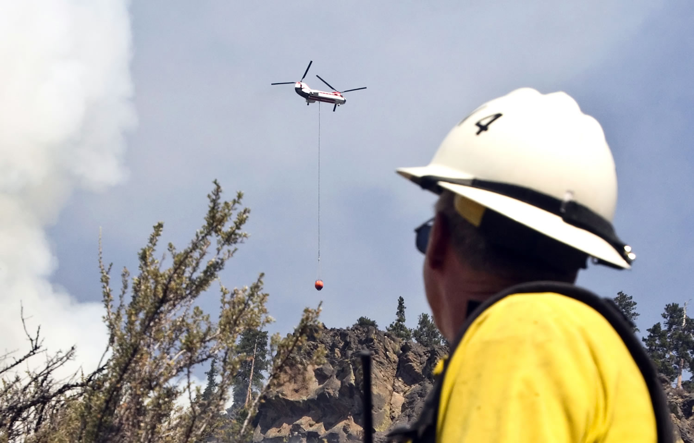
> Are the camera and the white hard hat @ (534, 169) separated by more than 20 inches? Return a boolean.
true
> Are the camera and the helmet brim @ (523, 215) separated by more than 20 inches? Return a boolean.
true
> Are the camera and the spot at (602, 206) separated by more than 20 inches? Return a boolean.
true
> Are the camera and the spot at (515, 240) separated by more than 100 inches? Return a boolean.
false
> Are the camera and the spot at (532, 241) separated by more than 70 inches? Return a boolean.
false
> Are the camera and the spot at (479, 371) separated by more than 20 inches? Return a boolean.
true
